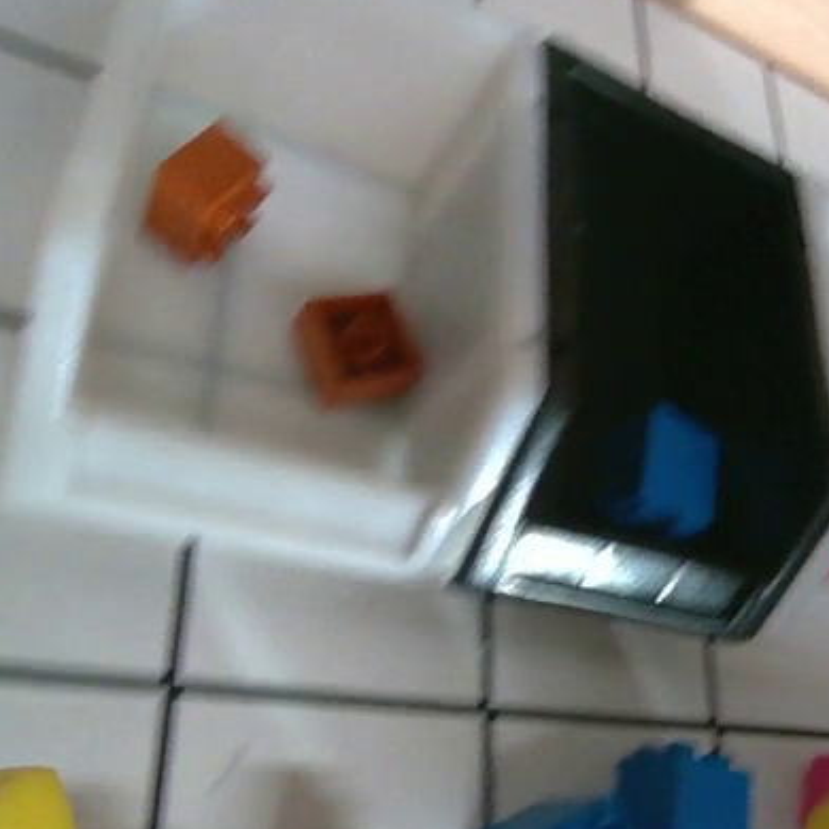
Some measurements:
Operator: If the image were flipped horizontally, which would be further left, the orange-brown lego at (358, 349) or the blue lego at (660, 462)?
Robot: the blue lego
Operator: If the orange-brown lego at (358, 349) were nudged slightly to the right in the image, would the gap between it and the blue lego at (660, 462) in the photo shrink?
Robot: yes
